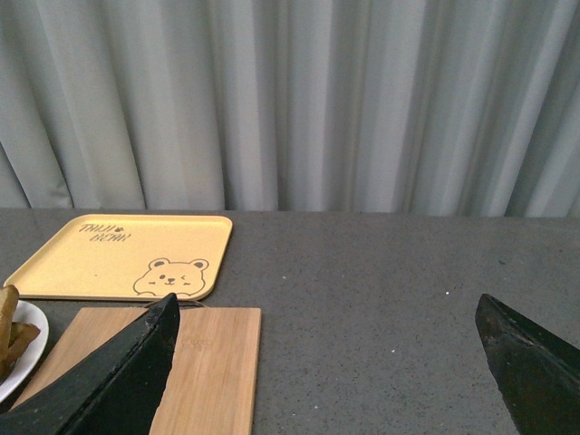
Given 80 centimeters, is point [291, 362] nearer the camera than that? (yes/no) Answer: Yes.
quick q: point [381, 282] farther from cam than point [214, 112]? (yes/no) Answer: No.
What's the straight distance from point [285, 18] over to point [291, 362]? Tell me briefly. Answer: Somewhere around 53.1 centimeters.
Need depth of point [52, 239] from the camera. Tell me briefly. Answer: 62.6 centimeters or so.
